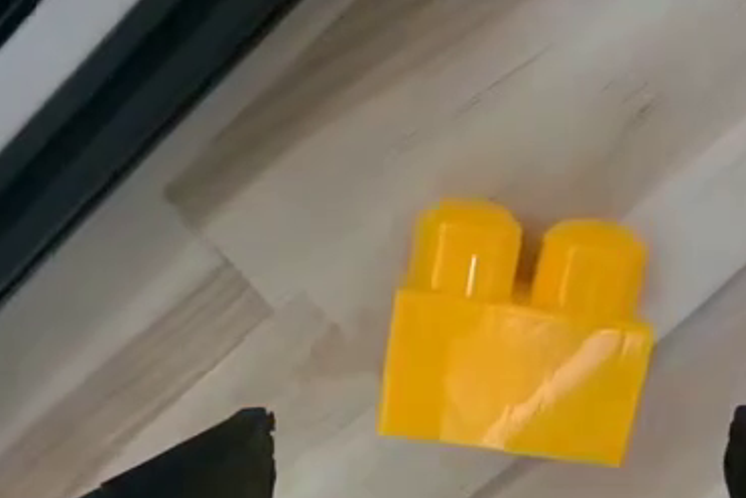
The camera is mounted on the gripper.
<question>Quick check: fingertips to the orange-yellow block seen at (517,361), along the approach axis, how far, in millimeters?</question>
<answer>50 millimeters</answer>
